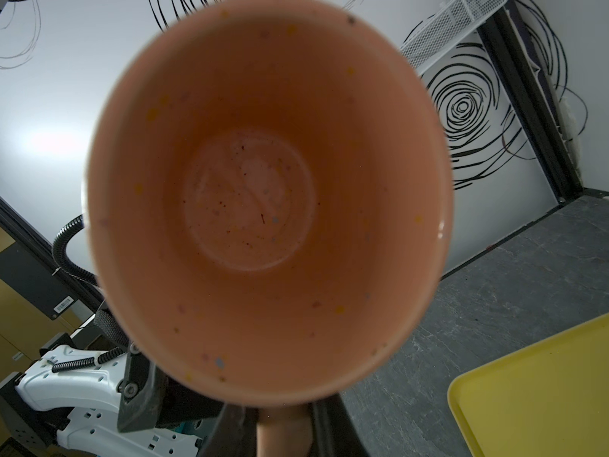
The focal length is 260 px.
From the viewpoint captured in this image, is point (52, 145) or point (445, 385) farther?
point (52, 145)

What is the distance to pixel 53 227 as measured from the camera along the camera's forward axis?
575mm

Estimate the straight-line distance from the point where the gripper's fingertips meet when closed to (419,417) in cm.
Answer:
40.9

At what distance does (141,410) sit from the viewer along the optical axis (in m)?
0.130

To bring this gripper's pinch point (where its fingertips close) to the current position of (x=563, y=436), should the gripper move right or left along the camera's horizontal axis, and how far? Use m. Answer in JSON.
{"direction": "right", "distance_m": 0.285}

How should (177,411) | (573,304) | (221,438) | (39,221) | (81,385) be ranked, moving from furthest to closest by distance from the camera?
(39,221), (573,304), (81,385), (177,411), (221,438)

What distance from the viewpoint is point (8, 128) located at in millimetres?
505

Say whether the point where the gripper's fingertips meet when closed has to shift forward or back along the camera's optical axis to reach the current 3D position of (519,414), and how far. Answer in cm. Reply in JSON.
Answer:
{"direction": "forward", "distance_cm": 24.0}

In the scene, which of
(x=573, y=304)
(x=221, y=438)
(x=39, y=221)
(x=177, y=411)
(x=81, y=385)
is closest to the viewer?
(x=221, y=438)

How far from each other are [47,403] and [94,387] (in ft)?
0.338

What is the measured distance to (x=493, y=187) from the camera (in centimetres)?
57.9

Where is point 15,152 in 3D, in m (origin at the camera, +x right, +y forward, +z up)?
(-0.656, 0.520, 0.162)

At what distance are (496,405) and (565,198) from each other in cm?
44.2

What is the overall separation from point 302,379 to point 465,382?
0.435 m

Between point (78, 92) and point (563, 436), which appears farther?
point (78, 92)

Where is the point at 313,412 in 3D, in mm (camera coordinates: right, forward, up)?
(2, 65, -44)

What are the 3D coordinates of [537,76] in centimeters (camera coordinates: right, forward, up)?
(40.9, 49.1, 25.2)

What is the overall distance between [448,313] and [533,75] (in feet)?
1.388

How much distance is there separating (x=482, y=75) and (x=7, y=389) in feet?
2.882

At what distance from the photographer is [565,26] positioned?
43.3 centimetres

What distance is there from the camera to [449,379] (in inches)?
16.26

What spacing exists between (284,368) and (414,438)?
1.410 feet

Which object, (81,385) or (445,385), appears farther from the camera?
(445,385)

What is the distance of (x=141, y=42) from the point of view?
1.549 ft

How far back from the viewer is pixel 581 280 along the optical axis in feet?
1.340

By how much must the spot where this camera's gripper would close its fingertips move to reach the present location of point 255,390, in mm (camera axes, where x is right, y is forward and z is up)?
(-2, -37, 16)

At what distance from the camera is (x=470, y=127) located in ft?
1.779
